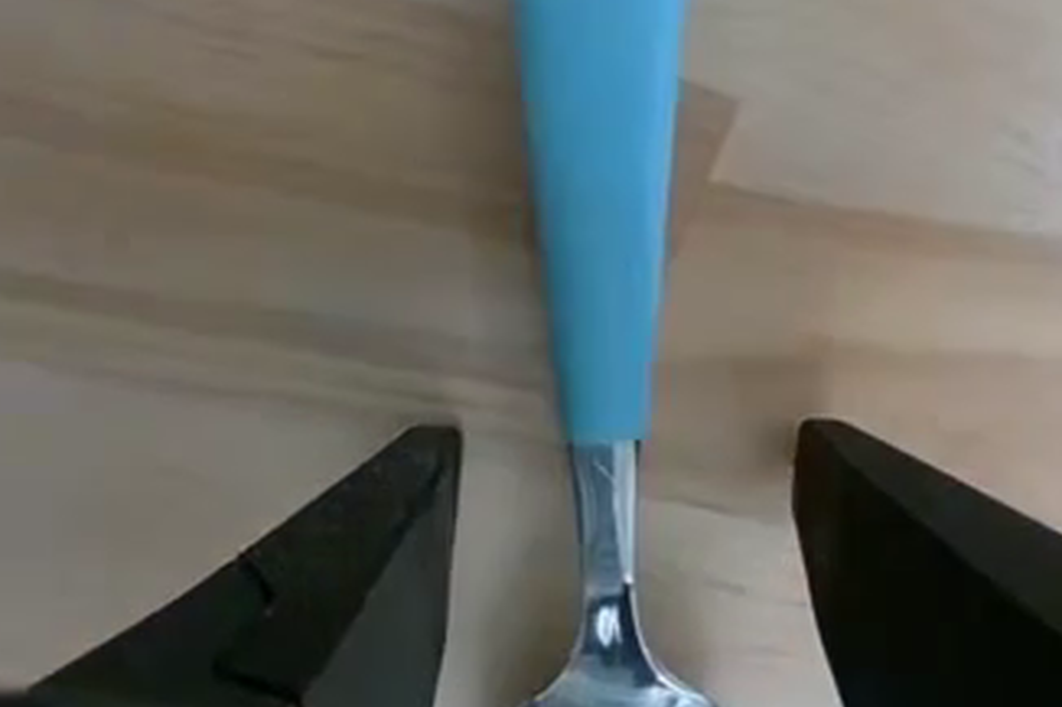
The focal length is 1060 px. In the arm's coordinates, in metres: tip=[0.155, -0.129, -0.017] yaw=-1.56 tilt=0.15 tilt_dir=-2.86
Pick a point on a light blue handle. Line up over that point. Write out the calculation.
Light blue handle: pixel (597, 11)
Where the gripper would land: (628, 464)
Gap right in the image ≈ -0.005 m
Gap up in the image ≈ 0.050 m
Image right, in the arm's axes = (cos(yaw), sin(yaw)) = (cos(-1.56), sin(-1.56)) = (0.011, -1.000)
Image up, in the arm's axes = (-sin(yaw), cos(yaw)) = (1.000, 0.011)
Move = gap right × image right + gap up × image up = -0.005 × (0.011, -1.000) + 0.050 × (1.000, 0.011) = (0.050, 0.006) m
New position = tip + move = (0.155, -0.129) + (0.050, 0.006) = (0.205, -0.123) m
Length of the move = √(0.050² + 0.006²) = 0.050 m
Lined up before the move (within 0.02 m)? 0.050 ≥ 0.02, so no
